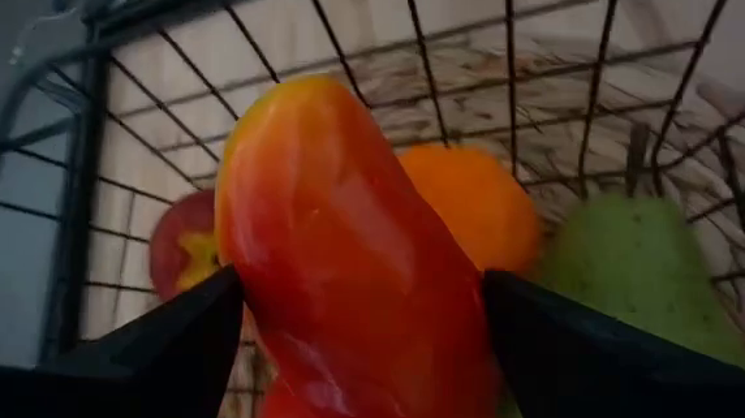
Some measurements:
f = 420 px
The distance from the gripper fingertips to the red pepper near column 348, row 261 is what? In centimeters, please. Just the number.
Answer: 2.1
